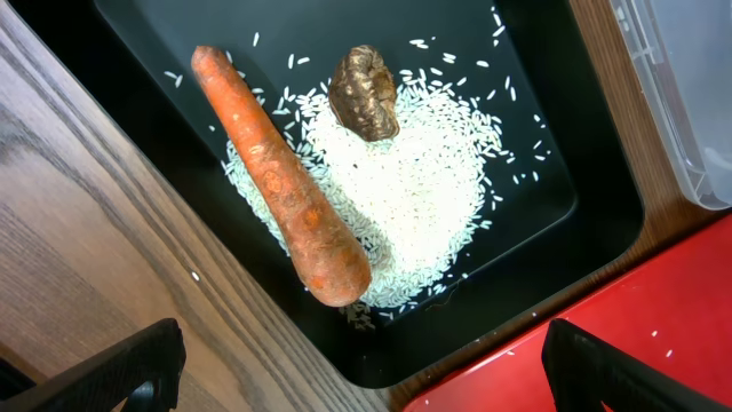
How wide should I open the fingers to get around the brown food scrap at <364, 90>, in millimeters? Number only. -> 32
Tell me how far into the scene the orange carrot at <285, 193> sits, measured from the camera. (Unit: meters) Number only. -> 0.178
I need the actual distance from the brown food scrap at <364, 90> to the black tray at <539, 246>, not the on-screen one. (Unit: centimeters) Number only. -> 14.7
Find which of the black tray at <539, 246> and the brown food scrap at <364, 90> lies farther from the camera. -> black tray
